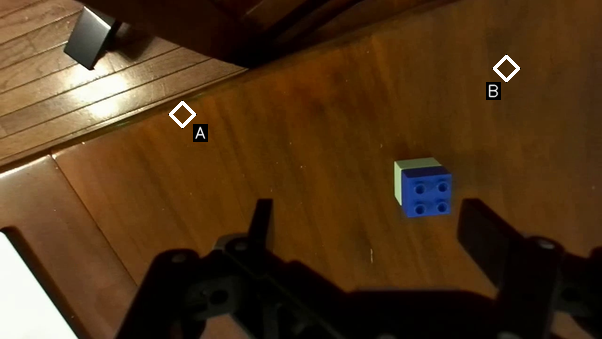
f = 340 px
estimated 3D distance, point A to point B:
0.254 m
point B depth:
0.263 m
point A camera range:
0.276 m
